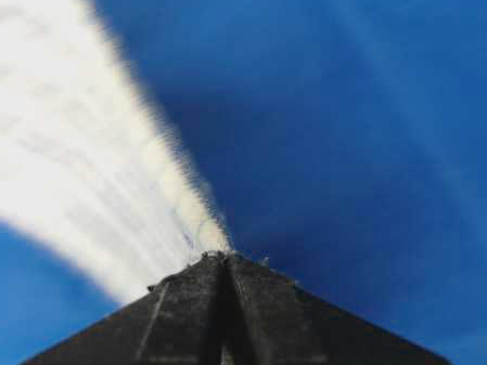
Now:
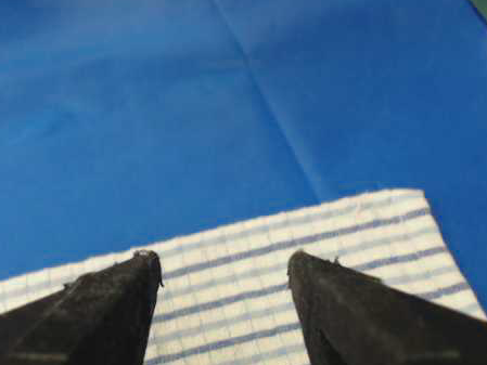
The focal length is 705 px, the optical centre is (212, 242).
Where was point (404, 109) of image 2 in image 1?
out of view
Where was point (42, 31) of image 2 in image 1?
out of view
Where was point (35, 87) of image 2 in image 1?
out of view
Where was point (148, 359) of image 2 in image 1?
[187, 236]
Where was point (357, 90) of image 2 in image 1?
out of view
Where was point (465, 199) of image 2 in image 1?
out of view
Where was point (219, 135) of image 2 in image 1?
out of view
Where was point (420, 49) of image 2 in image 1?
out of view
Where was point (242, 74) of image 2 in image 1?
out of view
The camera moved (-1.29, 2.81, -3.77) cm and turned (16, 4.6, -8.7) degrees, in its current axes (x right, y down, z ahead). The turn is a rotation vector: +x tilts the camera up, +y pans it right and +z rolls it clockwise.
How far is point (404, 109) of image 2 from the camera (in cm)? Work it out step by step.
Match in image 1: out of view, so can't triangulate
Depth ≈ 48.3 cm
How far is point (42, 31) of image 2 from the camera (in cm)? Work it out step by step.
Match in image 1: out of view, so can't triangulate
Depth ≈ 56.4 cm
